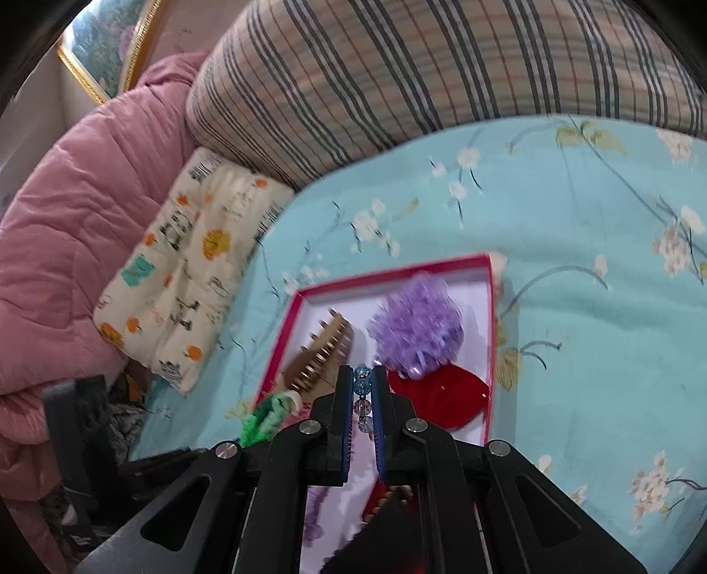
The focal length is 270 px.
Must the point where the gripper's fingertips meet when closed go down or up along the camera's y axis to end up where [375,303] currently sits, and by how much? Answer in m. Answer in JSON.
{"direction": "up", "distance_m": 0.035}

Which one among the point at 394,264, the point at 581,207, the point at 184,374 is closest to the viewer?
the point at 581,207

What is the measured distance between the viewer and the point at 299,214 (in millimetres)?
408

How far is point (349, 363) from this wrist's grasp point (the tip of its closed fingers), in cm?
11.7

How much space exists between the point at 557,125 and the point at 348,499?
0.39 metres

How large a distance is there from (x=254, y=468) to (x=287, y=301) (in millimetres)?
285

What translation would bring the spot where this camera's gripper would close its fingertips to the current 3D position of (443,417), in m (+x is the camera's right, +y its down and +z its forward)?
(0.054, 0.038, 0.030)

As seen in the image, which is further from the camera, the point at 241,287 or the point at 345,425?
the point at 241,287

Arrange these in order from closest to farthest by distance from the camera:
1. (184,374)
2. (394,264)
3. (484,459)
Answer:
(484,459), (394,264), (184,374)

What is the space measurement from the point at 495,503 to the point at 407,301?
0.17 metres

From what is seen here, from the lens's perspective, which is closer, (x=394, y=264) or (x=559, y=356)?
(x=559, y=356)

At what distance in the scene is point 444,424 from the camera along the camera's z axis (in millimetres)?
157

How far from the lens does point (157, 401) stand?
42.1 cm

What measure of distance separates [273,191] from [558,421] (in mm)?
520

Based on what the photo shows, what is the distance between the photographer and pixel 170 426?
36.1 cm

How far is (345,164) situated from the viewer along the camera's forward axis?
1.303 ft

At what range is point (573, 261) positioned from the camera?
0.16 m

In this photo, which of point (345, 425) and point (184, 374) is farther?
point (184, 374)

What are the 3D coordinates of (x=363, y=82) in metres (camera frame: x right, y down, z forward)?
(0.005, -0.275, 0.258)

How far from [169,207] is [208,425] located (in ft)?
1.30

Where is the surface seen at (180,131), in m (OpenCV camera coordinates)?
(-0.387, -0.371, 0.406)

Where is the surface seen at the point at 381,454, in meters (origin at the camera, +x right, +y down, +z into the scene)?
(0.007, 0.046, 0.073)

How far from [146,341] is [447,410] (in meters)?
0.46

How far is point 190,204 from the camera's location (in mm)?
428

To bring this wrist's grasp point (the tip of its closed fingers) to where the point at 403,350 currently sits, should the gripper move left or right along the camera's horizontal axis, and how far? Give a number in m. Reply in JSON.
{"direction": "right", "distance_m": 0.029}

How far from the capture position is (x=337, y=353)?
0.742 feet

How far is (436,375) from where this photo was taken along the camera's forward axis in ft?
0.58
